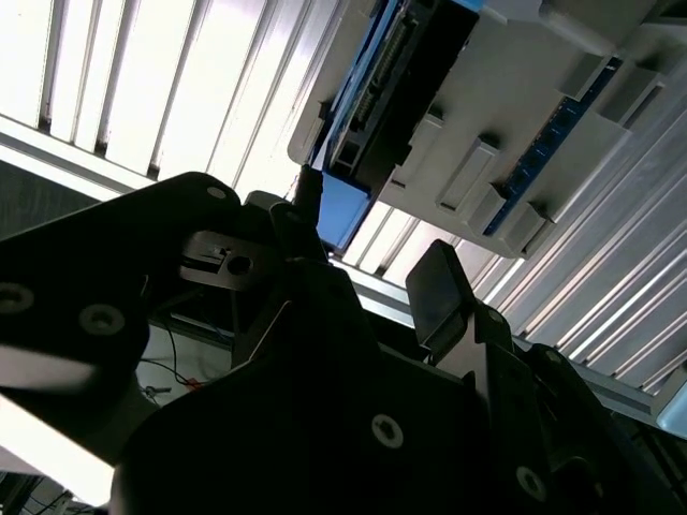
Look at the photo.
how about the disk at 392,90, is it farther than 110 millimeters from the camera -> Yes
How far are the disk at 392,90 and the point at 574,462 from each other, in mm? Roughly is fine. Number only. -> 119
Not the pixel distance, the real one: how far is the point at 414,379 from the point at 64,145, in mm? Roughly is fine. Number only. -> 330
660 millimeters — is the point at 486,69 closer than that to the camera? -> Yes
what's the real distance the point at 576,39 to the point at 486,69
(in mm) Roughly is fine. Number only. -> 132
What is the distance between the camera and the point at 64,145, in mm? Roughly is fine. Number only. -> 308
